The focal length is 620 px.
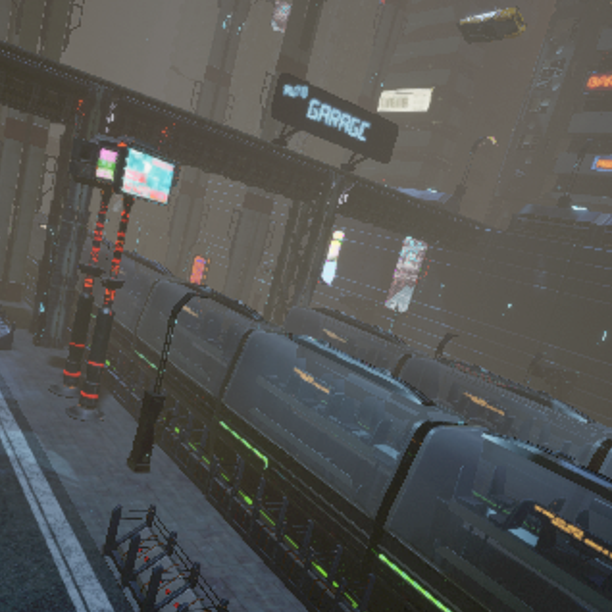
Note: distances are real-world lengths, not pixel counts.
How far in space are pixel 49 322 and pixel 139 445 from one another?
1329 cm

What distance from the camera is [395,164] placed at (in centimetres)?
6877

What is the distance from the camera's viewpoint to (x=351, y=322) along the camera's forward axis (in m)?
27.8

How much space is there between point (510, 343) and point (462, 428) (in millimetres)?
27249

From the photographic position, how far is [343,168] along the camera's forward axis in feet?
113

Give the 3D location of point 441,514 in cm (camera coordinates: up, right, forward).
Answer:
(-519, 334, 1485)

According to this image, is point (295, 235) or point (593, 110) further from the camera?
point (593, 110)

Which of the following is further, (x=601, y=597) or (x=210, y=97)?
(x=210, y=97)

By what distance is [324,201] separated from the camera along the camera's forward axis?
1419 inches

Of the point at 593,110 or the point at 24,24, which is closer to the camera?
the point at 24,24

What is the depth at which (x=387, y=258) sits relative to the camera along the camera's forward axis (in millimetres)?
50360

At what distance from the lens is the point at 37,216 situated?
48666 millimetres

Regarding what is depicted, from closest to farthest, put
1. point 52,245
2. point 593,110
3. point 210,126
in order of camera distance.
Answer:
1. point 52,245
2. point 210,126
3. point 593,110

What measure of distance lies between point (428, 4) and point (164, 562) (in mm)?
70412

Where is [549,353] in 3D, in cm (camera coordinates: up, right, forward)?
(-303, 1467, 3795)

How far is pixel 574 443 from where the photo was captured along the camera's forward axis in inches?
1409

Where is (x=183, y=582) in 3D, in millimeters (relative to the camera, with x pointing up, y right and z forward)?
(-5648, -2507, 11858)

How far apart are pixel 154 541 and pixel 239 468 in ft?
16.5

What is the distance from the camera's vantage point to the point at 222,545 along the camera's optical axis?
15137 mm

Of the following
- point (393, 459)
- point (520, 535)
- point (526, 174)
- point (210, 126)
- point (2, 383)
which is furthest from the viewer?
point (526, 174)

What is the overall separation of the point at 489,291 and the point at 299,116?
1904 centimetres

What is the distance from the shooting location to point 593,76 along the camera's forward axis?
165ft

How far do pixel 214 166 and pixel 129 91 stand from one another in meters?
5.83
